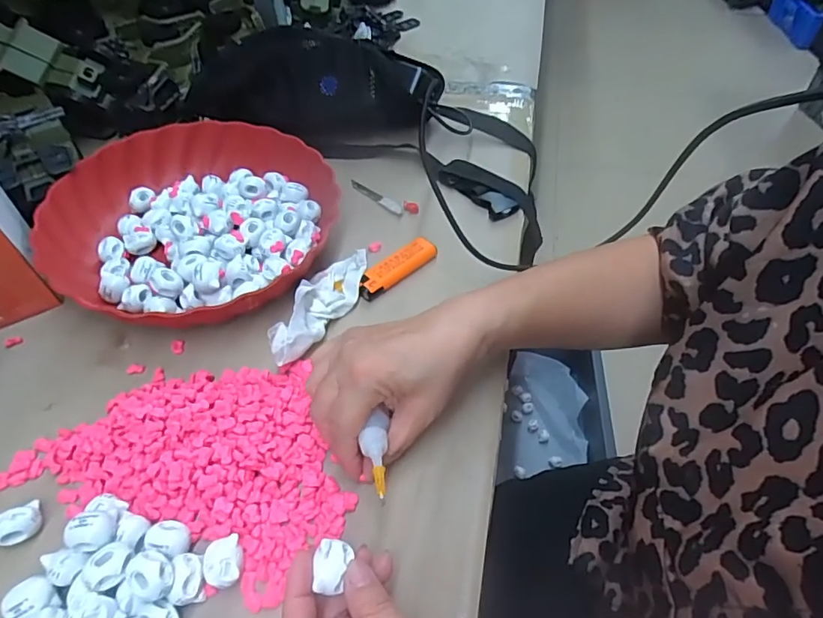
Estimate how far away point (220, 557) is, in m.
0.29
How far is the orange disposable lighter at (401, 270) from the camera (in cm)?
44.1
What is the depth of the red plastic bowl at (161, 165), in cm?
46.6
